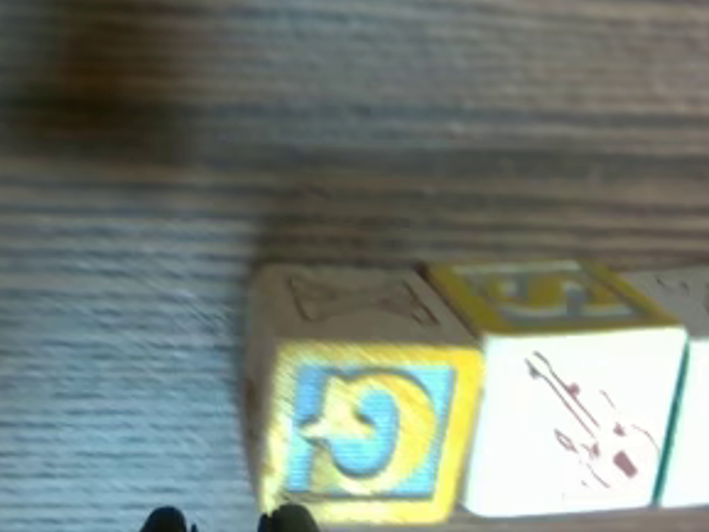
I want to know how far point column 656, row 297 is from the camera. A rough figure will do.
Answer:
Roughly 138 mm.
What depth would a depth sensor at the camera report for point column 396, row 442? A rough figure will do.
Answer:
It's about 116 mm away.
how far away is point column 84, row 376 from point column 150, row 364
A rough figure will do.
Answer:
My estimate is 12 mm.
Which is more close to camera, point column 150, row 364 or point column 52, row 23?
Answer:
That would be point column 52, row 23.
